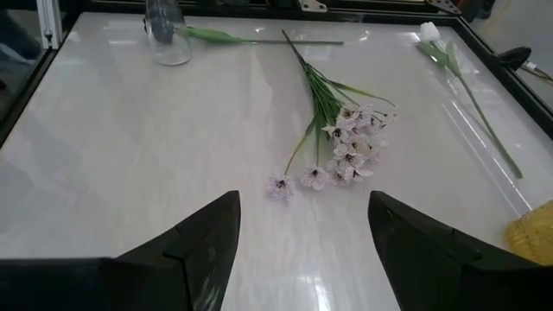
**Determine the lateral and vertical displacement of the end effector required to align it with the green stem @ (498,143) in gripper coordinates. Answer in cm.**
29.6 centimeters to the right / 6.4 centimeters down

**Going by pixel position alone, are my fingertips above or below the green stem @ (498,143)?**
Below

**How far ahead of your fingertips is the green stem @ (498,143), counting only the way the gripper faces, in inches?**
Around 10.9 inches

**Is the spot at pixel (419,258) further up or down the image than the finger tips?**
Down

